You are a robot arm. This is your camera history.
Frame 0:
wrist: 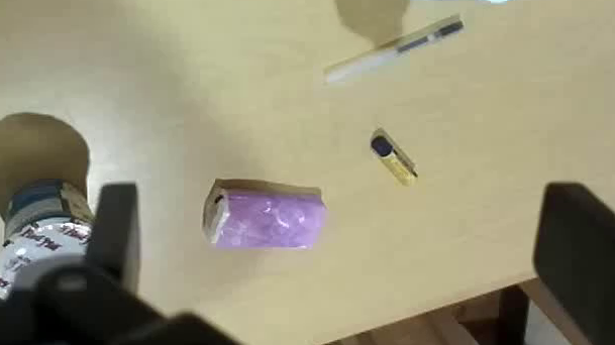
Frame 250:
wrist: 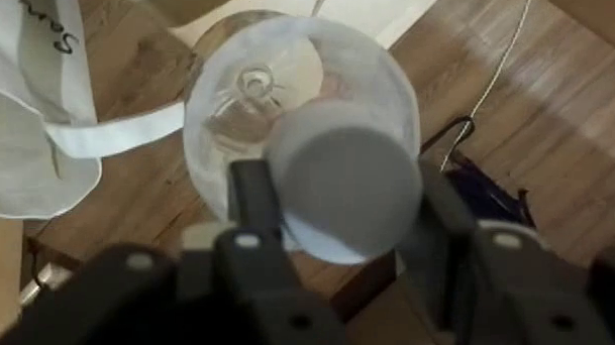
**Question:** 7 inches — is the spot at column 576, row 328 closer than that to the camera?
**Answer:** yes

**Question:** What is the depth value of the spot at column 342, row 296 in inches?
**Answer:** around 78.6 inches

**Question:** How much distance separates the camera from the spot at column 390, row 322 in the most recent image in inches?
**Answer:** around 72.0 inches

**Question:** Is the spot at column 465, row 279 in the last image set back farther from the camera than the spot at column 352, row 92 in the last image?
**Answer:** no

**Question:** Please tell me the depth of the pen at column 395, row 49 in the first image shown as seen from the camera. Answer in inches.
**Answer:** around 27.4 inches

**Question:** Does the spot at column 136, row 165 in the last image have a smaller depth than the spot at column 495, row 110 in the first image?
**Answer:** no

